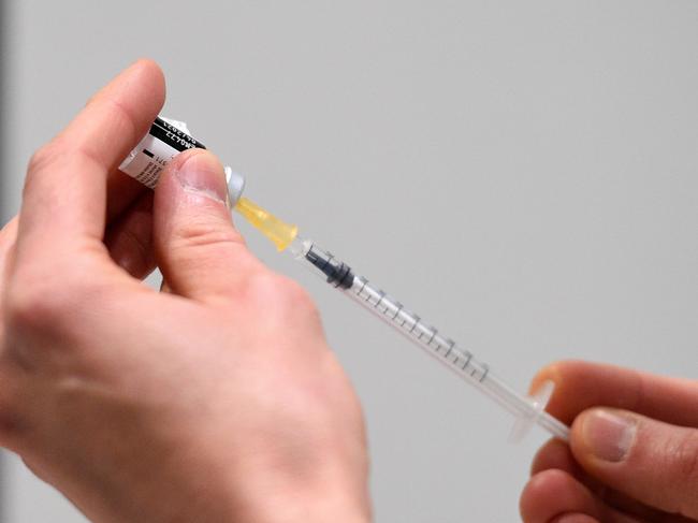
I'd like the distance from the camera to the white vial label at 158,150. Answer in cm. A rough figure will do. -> Close to 29 cm.
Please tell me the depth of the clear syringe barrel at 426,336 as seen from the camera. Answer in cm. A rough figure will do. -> I'd estimate 32 cm.
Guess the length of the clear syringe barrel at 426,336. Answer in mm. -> 91 mm.
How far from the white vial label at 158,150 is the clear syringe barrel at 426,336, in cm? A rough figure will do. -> Looks like 9 cm.
